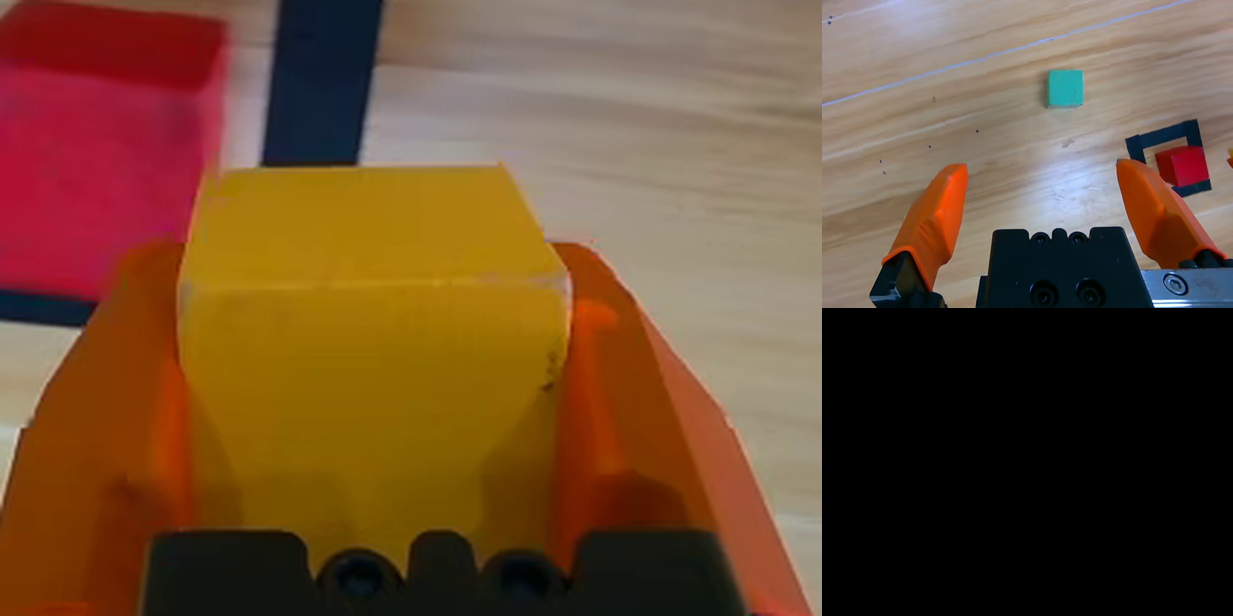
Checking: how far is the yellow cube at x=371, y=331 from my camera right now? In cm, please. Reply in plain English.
Maybe 11.6 cm.
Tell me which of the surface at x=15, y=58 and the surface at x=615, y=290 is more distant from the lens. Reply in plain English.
The surface at x=15, y=58 lies farther out.
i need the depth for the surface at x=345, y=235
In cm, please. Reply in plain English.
Roughly 12.3 cm.
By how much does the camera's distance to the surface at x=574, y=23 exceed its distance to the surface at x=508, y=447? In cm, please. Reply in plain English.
Around 8.9 cm deeper.
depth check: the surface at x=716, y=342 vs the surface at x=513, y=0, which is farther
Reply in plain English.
The surface at x=716, y=342, I'd say.
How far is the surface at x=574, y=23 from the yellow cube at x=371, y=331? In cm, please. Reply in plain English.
That's roughly 11.7 cm.
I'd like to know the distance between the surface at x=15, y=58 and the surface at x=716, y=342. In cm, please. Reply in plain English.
Around 15.5 cm, point to point.
